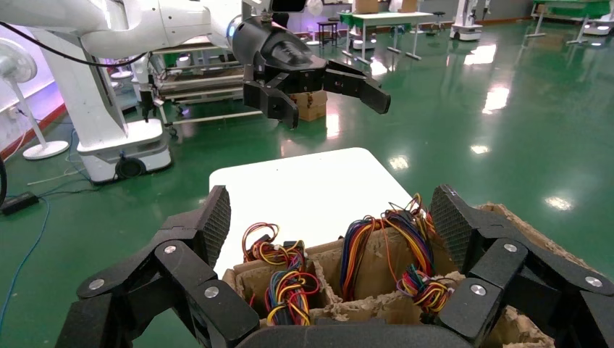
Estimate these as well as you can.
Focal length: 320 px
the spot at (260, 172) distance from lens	102.6 cm
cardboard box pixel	(376, 301)
